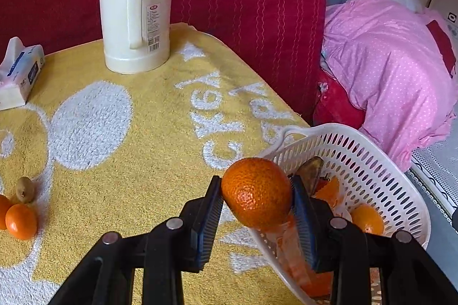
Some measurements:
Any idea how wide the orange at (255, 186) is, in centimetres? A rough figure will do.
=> 3
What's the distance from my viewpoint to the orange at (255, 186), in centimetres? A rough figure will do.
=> 10
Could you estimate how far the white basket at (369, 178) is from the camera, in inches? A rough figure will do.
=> 9
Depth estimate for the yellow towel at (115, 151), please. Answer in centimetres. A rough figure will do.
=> 21
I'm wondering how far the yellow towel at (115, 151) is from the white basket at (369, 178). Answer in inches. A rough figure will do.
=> 11
